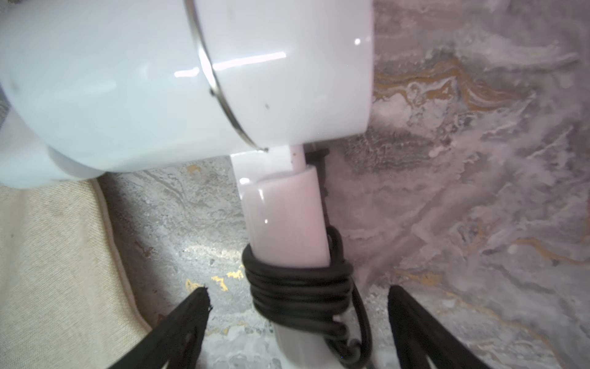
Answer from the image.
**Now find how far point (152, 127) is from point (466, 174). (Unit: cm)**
around 14.3 centimetres

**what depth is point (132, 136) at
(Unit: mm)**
around 69 millimetres

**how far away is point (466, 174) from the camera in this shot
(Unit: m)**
around 0.109 metres

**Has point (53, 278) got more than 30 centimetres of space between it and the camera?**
no

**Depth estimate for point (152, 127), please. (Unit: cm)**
around 6.6 centimetres

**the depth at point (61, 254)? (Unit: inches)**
around 5.3 inches

